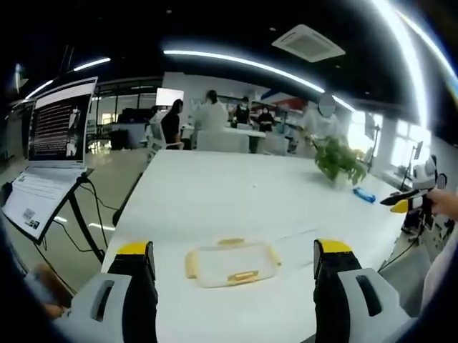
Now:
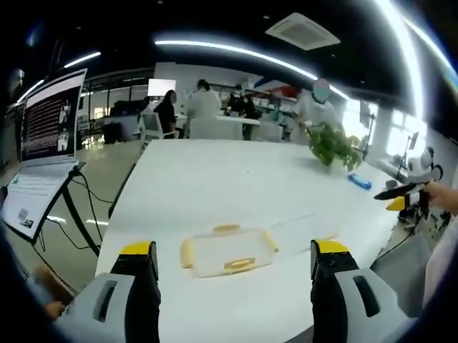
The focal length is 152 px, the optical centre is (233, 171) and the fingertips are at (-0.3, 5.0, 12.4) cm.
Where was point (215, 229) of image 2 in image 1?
[220, 242]
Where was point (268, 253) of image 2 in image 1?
[271, 266]
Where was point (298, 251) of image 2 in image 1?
[301, 265]
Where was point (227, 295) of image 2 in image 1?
[229, 305]
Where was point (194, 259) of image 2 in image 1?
[199, 270]
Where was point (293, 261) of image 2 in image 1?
[296, 275]
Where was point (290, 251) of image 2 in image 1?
[293, 265]
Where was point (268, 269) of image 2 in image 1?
[271, 282]
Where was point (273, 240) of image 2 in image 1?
[277, 254]
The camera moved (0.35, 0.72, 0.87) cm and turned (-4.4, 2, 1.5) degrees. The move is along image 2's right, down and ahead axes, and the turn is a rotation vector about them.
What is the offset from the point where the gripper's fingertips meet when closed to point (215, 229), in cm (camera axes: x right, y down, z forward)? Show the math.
Same point in image 1: (220, 242)
Lens distortion: small
Corrected for the turn = (220, 242) rotated by (4.4, -2, -1.5) degrees = (217, 229)
Shift in x = 217 - 215 = 2 px, too small to triangulate
Depth ≈ 33.0 cm
Right of the camera ≈ -4.1 cm
Down from the camera ≈ 13.2 cm
Offset = (right, down, depth) - fingertips = (-4.1, 13.2, 33.0) - (-0.3, 5.0, 12.4) = (-3.8, 8.2, 20.6) cm
Would closing now pinch that exact spot? no
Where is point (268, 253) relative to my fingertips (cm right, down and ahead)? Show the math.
Same point in image 1: (271, 266)
Lens distortion: too large to triangulate
Depth ≈ 29.1 cm
Right of the camera ≈ 7.5 cm
Down from the camera ≈ 17.8 cm
Offset = (right, down, depth) - fingertips = (7.5, 17.8, 29.1) - (-0.3, 5.0, 12.4) = (7.8, 12.8, 16.7) cm
Would closing now pinch that exact spot? no
